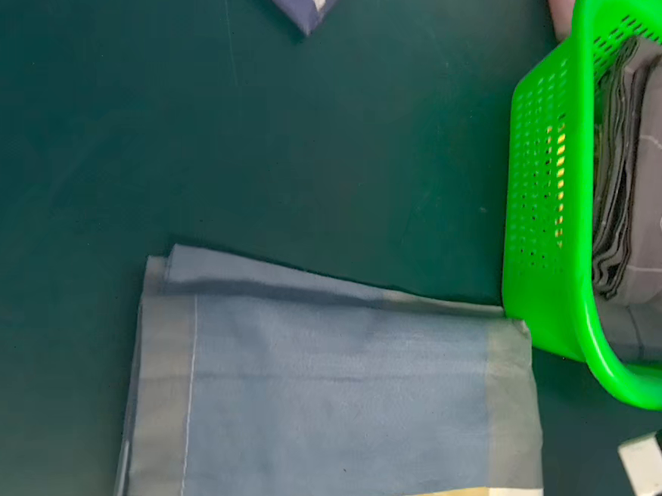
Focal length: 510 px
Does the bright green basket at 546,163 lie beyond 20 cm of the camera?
Yes.

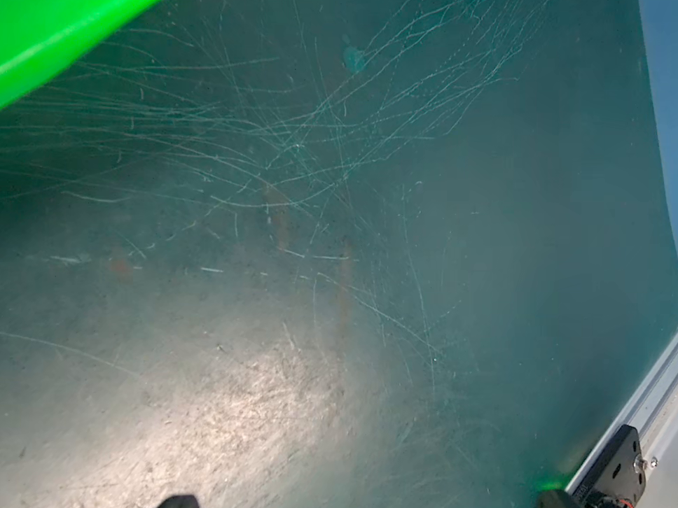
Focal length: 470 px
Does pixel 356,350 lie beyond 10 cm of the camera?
Yes.

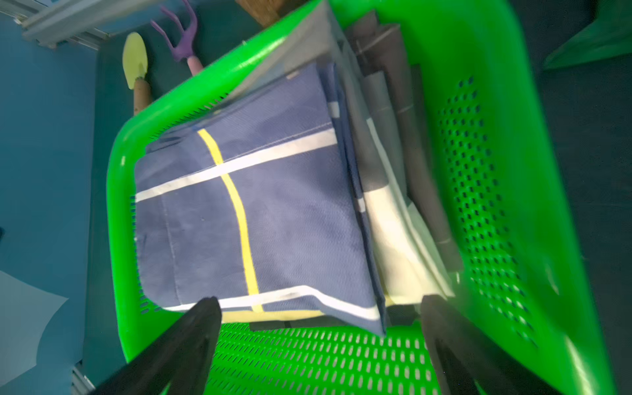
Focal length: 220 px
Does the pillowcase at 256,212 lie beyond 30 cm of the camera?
No.

